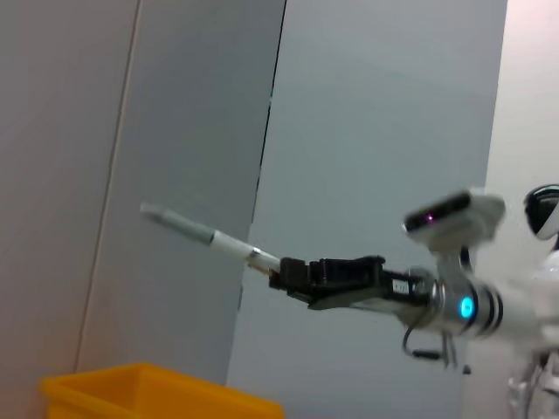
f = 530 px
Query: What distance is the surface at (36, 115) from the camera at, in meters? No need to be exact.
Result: 0.47
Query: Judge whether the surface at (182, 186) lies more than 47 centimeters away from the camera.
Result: Yes.
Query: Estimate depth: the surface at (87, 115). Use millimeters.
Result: 532
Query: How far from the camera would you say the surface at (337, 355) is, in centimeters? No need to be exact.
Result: 91
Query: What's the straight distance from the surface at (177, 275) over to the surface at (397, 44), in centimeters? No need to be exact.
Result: 57
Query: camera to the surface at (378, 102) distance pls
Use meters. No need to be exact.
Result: 0.94
